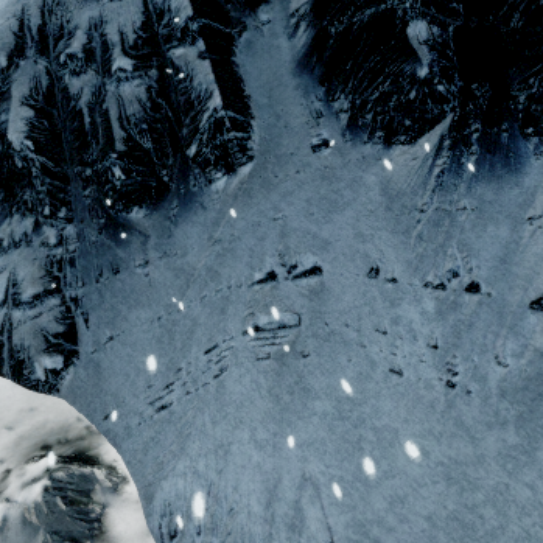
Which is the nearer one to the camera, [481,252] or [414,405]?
[414,405]

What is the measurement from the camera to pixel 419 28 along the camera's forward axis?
13.1 ft

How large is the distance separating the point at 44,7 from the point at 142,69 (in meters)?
2.00

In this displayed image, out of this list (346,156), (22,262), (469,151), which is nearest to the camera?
(469,151)

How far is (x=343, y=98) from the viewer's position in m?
4.36

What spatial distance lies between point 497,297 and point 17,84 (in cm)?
523

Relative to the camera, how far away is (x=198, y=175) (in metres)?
4.53

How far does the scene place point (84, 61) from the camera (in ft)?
16.7

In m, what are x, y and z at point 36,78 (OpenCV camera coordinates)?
(-2.58, -2.13, 5.31)

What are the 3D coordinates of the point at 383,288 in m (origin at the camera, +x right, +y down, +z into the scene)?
(0.81, 0.12, 3.64)

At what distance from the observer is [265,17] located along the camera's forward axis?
16.4ft

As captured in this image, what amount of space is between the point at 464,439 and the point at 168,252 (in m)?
2.72

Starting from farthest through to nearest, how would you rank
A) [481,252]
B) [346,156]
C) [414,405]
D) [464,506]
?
[346,156]
[481,252]
[414,405]
[464,506]

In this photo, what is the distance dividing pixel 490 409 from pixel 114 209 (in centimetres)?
349

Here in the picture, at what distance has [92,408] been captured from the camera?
4007 millimetres

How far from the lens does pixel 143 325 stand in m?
4.16

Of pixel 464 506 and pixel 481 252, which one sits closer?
pixel 464 506

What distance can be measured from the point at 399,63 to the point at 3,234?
4039mm

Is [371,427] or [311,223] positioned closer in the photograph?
[371,427]

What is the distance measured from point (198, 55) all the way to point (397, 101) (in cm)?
208

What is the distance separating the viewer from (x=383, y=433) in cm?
323

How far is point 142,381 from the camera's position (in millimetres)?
3952

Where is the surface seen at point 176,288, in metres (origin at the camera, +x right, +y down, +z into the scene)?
(-0.81, 0.14, 4.21)
